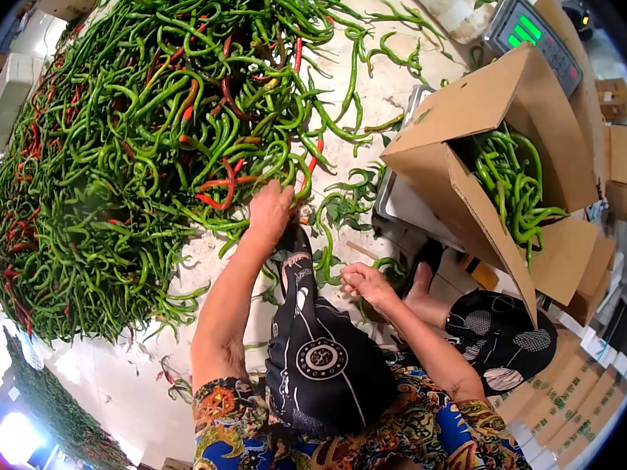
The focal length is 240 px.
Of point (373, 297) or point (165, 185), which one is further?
point (165, 185)

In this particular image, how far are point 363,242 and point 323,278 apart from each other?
0.456 ft

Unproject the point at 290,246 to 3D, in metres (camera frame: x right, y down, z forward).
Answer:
(-0.054, 0.026, 0.560)

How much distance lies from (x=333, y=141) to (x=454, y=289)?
57.8cm

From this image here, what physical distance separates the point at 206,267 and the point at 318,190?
36.0cm

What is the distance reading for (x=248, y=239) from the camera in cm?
41.2

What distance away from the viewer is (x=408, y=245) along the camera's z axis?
619 millimetres

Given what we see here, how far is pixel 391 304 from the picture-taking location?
1.338 ft

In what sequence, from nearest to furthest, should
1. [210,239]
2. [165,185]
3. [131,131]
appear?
[131,131], [165,185], [210,239]

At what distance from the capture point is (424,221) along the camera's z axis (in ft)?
1.64

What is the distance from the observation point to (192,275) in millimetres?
603

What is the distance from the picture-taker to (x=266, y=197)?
43.9 cm

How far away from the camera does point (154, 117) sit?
37.5 cm

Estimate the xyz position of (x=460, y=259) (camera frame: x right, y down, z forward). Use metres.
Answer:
(0.431, 0.069, 0.606)

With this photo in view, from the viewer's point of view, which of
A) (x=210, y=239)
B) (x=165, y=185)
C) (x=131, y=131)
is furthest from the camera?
(x=210, y=239)

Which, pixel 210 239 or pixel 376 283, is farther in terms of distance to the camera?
pixel 210 239

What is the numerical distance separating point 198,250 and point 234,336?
349mm

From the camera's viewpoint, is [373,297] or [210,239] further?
[210,239]

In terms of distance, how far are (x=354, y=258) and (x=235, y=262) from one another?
1.072ft

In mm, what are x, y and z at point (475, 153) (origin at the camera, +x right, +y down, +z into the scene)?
(247, -124, 289)

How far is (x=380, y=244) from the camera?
0.61 meters

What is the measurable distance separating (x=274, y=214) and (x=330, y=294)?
30.8 centimetres

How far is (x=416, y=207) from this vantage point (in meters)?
0.50
